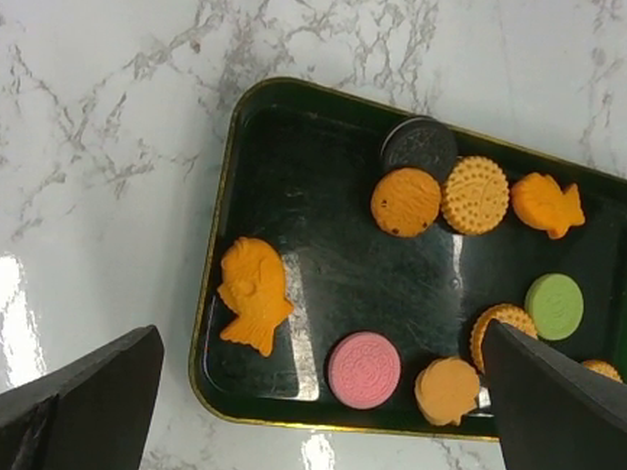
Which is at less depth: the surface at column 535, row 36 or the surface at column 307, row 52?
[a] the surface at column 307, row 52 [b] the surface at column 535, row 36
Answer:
[a]
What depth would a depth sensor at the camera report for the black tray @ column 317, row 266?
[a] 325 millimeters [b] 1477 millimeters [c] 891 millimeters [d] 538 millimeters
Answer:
[a]
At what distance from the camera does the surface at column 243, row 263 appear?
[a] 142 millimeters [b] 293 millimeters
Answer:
[b]
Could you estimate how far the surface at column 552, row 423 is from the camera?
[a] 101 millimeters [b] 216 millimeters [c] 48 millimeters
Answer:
[a]
